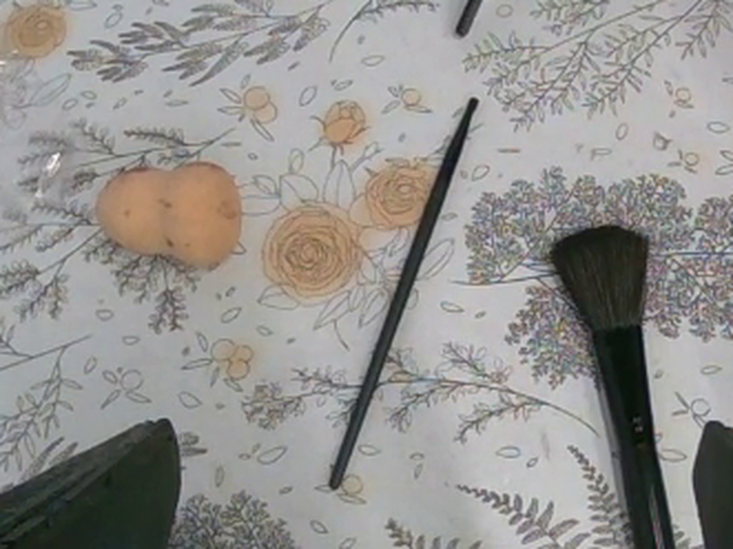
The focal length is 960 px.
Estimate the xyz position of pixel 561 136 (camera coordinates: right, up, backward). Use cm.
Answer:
(7.9, 5.5, -38.2)

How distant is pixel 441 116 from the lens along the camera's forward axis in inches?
15.38

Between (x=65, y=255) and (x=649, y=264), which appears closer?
(x=649, y=264)

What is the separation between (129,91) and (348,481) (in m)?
0.188

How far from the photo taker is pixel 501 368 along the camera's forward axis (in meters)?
0.355

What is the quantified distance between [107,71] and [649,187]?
9.05 inches

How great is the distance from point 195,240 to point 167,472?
0.211 metres

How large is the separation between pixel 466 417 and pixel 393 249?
0.072 m

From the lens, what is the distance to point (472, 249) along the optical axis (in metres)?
0.371

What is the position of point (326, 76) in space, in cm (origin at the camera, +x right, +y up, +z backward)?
(-1.5, 8.1, -40.3)

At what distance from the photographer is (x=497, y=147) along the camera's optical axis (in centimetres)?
38.4

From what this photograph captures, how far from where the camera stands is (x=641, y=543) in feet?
1.054

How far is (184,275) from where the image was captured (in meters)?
0.381

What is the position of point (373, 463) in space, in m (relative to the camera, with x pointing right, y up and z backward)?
(0.003, -0.070, -0.349)

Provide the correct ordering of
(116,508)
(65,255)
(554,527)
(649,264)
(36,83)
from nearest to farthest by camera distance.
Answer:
(116,508) → (554,527) → (649,264) → (65,255) → (36,83)

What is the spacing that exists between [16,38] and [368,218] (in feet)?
0.574

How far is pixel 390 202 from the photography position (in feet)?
1.251

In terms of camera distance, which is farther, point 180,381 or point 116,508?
point 180,381

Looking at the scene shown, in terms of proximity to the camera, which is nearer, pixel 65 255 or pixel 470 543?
pixel 470 543

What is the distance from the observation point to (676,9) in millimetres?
394

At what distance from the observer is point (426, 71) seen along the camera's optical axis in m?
0.398

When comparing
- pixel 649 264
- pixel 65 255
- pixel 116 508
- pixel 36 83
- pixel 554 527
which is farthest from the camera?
pixel 36 83

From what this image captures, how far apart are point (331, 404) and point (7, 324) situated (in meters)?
0.132
